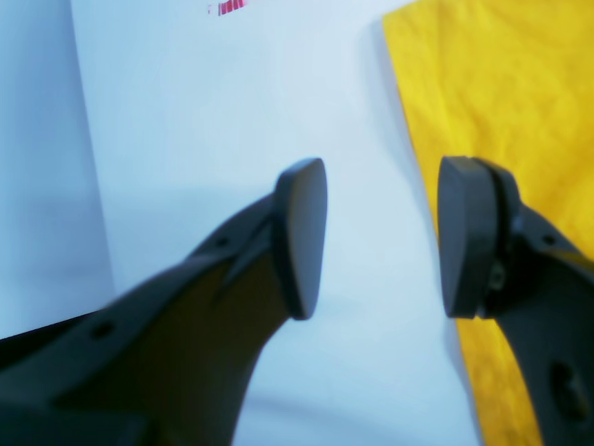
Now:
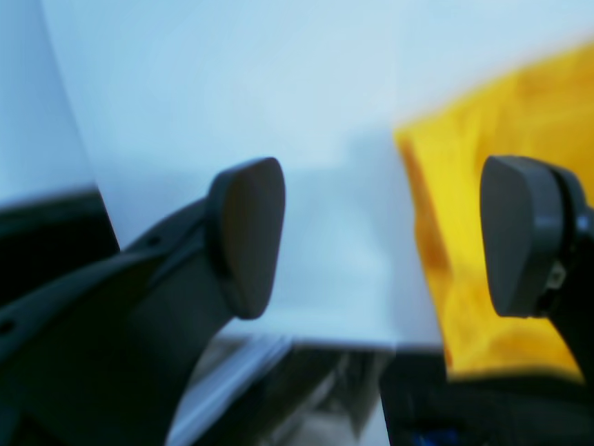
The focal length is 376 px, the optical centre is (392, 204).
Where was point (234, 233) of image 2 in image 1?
on the gripper
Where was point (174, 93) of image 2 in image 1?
hidden
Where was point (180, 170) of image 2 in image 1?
hidden
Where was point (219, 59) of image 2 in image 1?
hidden
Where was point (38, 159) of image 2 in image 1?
[59, 292]
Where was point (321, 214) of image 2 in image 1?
[359, 405]
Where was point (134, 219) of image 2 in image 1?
hidden
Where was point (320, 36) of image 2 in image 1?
[373, 239]
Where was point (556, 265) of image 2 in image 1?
on the gripper
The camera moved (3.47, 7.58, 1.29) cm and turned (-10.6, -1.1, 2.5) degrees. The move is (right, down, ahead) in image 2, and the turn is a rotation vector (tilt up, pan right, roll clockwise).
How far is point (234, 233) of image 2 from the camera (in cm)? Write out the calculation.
In image 1: it moves with the camera, so can't triangulate
Depth: about 8.4 cm
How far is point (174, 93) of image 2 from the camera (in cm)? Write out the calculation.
In image 1: hidden, so can't triangulate
Depth: about 28.1 cm
